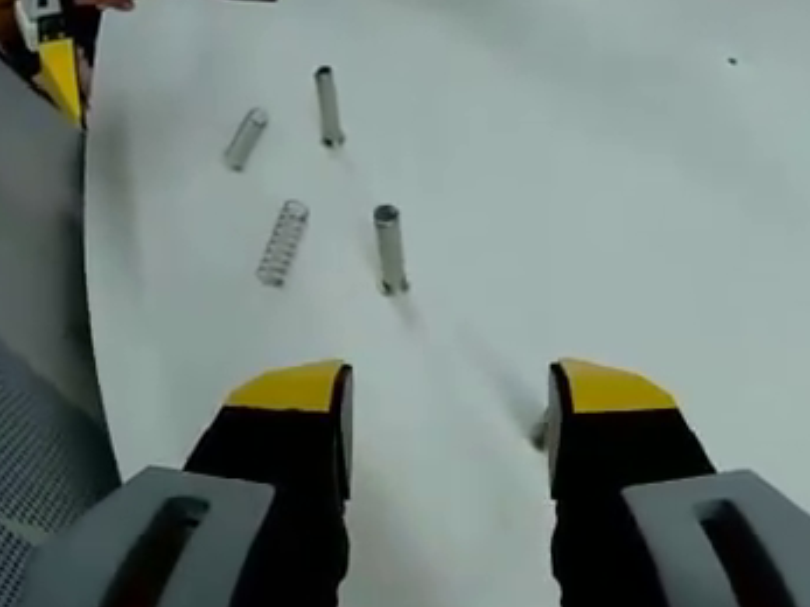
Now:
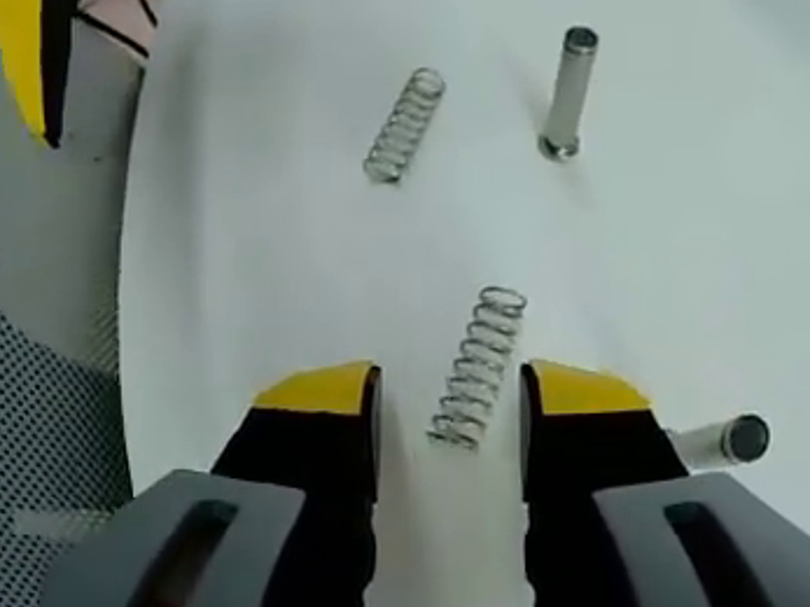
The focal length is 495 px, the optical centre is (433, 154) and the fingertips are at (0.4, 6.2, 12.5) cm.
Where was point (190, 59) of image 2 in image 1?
[116, 126]
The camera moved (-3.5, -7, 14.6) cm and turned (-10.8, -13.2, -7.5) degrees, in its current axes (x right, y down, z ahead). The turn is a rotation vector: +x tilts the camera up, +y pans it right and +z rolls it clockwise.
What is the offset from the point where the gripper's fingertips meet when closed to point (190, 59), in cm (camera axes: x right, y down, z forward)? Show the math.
In image 1: (116, 126)
Lens distortion: too large to triangulate
Depth by eye ~ 24.5 cm
Right of the camera ~ -13.3 cm
Down from the camera ~ -5.2 cm
Offset = (right, down, depth) - fingertips = (-13.3, -5.2, 24.5) - (0.4, 6.2, 12.5) = (-13.7, -11.4, 12.0) cm
Would the fingertips close on that exact spot? no
